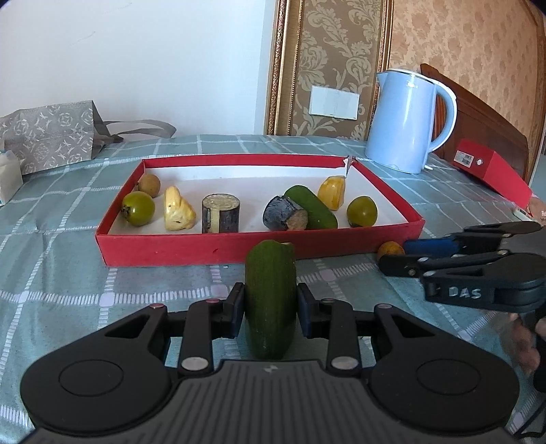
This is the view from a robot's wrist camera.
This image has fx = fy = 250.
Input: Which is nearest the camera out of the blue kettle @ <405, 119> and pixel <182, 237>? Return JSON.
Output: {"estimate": "pixel <182, 237>"}
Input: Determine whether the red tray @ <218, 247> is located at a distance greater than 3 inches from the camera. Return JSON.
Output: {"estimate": true}
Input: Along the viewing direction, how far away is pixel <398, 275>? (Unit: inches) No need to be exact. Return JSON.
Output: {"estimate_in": 7}
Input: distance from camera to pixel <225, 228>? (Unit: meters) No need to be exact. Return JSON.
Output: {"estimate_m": 0.22}
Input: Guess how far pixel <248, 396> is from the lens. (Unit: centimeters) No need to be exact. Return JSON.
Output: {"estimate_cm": 5}
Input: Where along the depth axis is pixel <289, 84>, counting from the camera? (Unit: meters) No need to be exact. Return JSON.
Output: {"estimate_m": 0.63}
